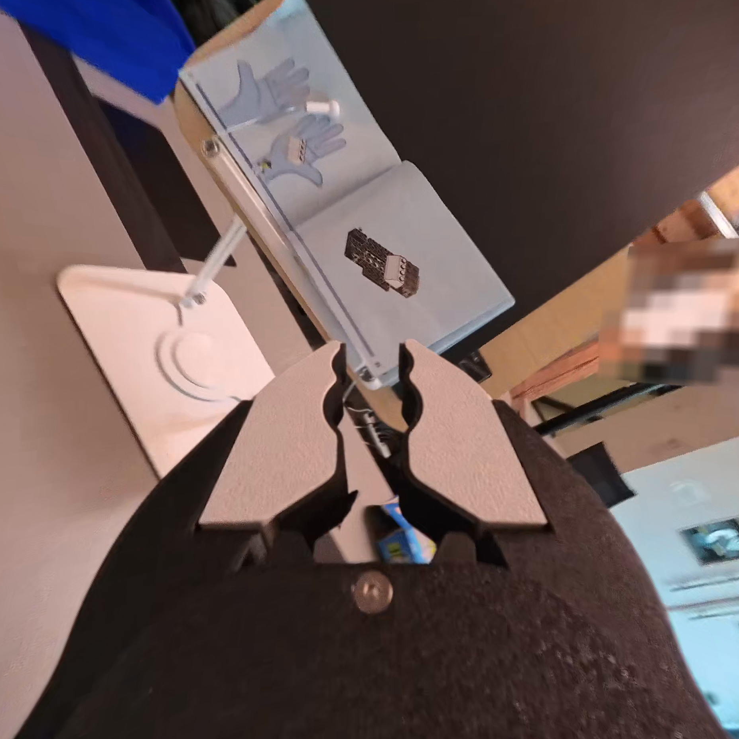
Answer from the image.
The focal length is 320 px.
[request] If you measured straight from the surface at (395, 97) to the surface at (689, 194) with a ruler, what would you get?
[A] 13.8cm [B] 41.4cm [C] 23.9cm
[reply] [C] 23.9cm
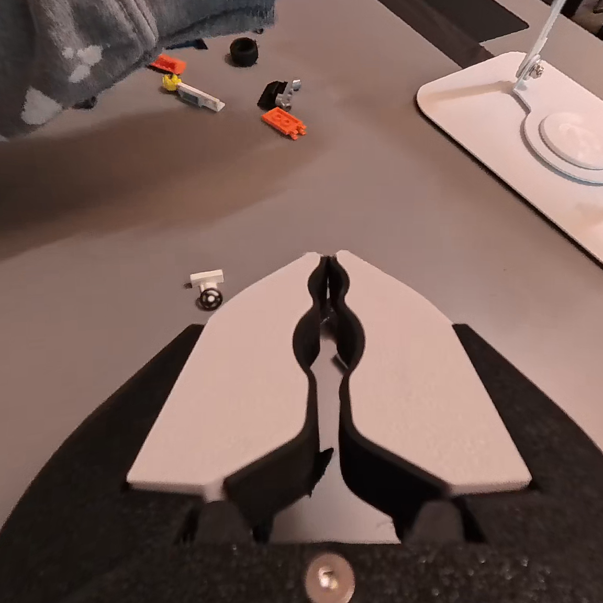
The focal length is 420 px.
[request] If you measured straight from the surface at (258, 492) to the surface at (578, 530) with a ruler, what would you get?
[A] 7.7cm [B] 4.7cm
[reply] [B] 4.7cm
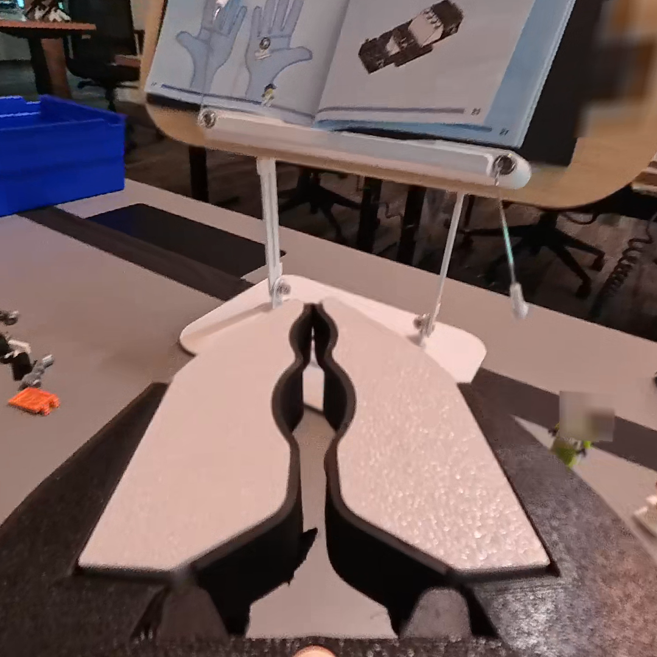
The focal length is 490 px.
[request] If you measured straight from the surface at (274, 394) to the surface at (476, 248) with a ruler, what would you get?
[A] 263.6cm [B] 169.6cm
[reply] [A] 263.6cm
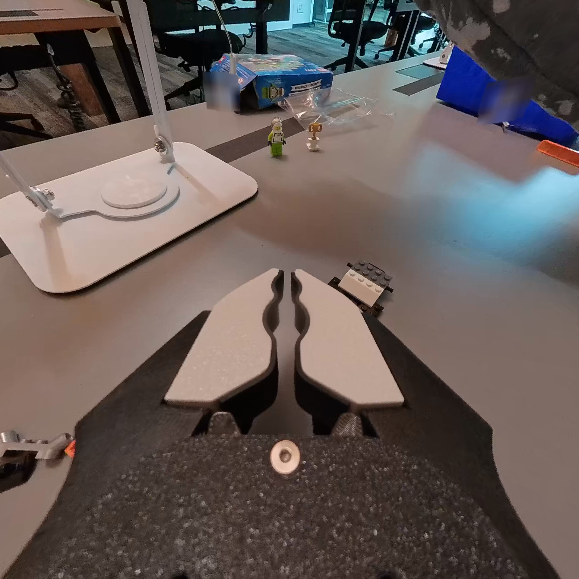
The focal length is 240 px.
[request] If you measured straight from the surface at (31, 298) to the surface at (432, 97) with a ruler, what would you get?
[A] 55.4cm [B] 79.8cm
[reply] [B] 79.8cm
